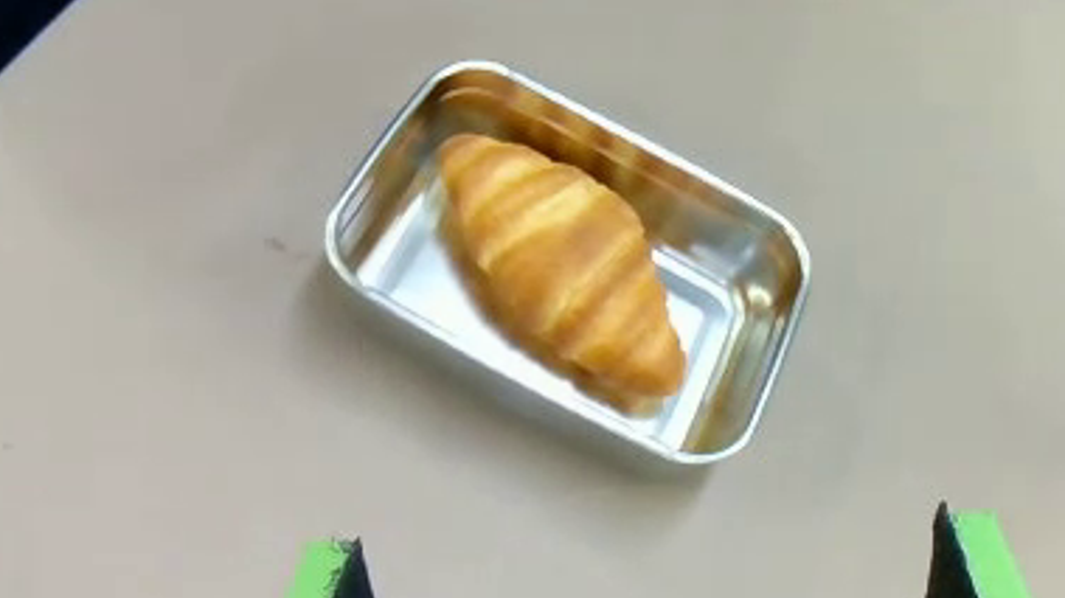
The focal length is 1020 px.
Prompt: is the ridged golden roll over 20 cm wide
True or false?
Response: false

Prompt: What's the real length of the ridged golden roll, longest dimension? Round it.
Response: around 13 cm

